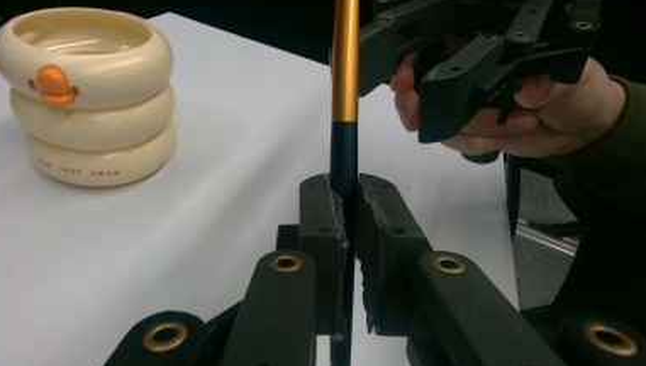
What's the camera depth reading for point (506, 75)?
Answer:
The z-distance from the camera to point (506, 75) is 137 mm.
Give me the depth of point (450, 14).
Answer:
Point (450, 14) lies at roughly 183 mm from the camera.
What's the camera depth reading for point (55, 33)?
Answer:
Point (55, 33) lies at roughly 253 mm from the camera.
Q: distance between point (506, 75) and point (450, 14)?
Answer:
Point (506, 75) and point (450, 14) sit about 63 mm from each other.
